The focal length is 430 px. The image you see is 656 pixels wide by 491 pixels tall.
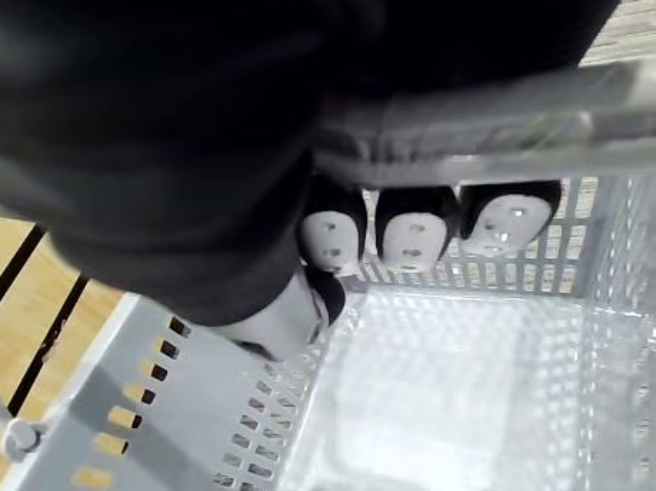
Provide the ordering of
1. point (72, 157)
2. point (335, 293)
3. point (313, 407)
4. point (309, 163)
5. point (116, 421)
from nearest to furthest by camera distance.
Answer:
point (72, 157) < point (309, 163) < point (335, 293) < point (116, 421) < point (313, 407)

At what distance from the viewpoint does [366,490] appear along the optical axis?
318 millimetres

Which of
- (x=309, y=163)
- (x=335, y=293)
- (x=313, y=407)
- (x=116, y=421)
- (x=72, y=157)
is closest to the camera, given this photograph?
(x=72, y=157)

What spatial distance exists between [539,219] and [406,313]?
1.020ft

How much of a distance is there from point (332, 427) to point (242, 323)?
0.300 m

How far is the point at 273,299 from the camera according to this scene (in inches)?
3.31

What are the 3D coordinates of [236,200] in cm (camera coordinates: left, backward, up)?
(1.3, -6.2, 0.6)

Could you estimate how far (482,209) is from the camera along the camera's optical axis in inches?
3.62

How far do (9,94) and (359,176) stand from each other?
4.8cm

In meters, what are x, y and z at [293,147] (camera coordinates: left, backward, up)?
(0.005, -0.064, 0.014)

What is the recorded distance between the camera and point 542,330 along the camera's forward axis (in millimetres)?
341

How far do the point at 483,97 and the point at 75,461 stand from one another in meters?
0.230

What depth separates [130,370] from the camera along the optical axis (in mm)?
227

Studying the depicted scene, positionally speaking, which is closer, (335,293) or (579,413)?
(335,293)

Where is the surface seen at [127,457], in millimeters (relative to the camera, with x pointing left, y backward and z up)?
(108, -223, -114)

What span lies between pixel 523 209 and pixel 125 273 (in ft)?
0.246

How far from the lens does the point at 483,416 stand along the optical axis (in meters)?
0.323

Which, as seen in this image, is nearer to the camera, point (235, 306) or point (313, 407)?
point (235, 306)

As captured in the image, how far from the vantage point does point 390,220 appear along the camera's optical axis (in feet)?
0.301

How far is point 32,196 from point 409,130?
0.171ft

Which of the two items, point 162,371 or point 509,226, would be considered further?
point 162,371

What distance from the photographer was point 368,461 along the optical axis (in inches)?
12.96

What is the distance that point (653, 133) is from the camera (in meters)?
0.056
